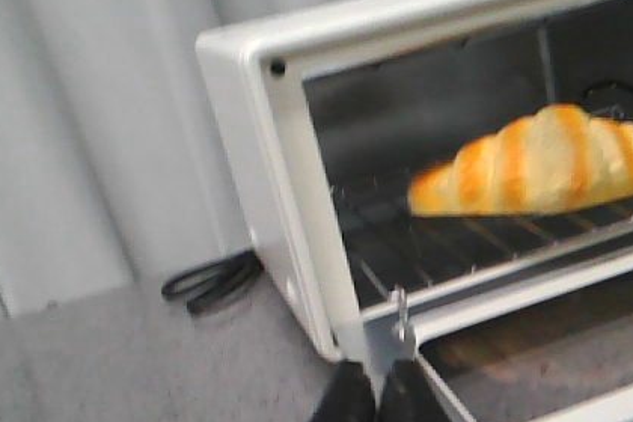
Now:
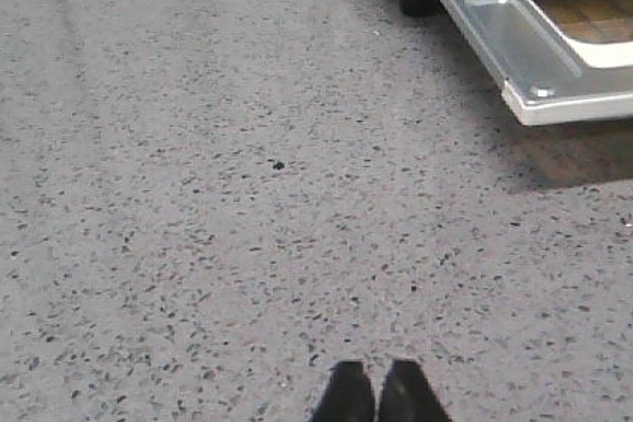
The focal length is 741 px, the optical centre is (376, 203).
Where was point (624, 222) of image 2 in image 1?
out of view
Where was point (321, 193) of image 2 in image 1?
out of view
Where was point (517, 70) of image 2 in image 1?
out of view
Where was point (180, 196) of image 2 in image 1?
out of view
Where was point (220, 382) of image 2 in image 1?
out of view
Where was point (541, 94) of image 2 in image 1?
out of view
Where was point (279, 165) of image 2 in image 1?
out of view
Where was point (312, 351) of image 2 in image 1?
out of view
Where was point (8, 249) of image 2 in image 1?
out of view
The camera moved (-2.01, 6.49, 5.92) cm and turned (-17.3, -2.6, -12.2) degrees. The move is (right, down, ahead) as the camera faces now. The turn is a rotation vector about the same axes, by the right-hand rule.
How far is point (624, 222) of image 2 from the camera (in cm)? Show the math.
Same point in image 1: out of view, so can't triangulate
Estimated depth: about 22.9 cm
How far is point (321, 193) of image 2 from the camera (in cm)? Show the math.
Same point in image 1: out of view, so can't triangulate
Estimated depth: about 24.6 cm
